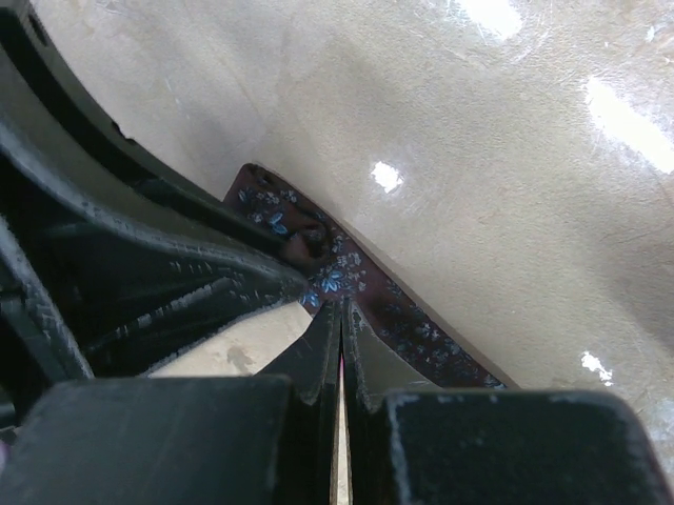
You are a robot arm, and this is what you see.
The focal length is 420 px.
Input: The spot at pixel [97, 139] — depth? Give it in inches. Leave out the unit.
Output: 4.5
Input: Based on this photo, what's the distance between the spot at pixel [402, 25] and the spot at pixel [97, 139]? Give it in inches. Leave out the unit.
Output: 4.2
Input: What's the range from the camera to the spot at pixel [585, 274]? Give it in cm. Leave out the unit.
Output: 14.4
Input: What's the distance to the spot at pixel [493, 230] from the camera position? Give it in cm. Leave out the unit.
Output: 15.3
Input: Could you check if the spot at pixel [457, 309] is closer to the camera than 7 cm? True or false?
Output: False
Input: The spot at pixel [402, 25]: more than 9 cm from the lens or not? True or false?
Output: True
